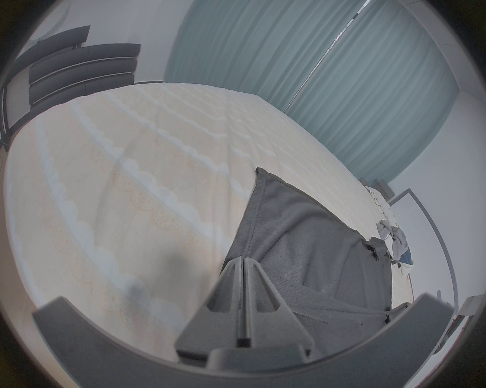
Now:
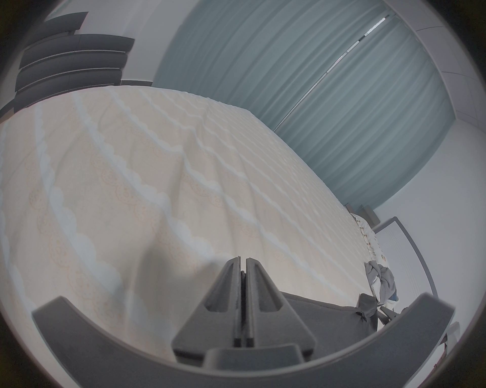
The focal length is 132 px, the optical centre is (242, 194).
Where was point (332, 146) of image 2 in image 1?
[340, 122]
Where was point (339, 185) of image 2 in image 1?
[350, 160]
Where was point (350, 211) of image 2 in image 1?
[364, 184]
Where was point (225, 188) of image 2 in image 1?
[253, 139]
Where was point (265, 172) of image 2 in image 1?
[278, 137]
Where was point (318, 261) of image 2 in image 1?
[323, 193]
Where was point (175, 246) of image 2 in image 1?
[235, 155]
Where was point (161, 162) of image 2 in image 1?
[215, 123]
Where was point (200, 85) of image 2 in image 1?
[209, 77]
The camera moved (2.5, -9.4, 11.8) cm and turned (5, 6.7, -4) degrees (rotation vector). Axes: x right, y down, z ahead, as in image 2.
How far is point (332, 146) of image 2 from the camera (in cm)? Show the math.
Same point in image 1: (340, 122)
Lens distortion: too large to triangulate
Estimated depth ~ 112.0 cm
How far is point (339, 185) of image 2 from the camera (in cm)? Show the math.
Same point in image 1: (350, 160)
Lens distortion: too large to triangulate
Estimated depth ~ 130.8 cm
